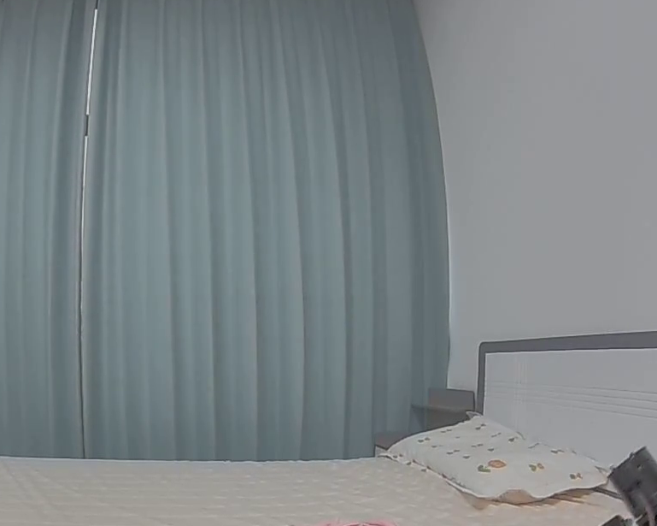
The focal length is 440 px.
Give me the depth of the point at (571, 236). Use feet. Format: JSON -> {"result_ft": 4.8}
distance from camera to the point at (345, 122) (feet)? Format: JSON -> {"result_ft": 7.4}
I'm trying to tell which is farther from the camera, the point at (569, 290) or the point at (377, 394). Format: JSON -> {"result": "point at (377, 394)"}
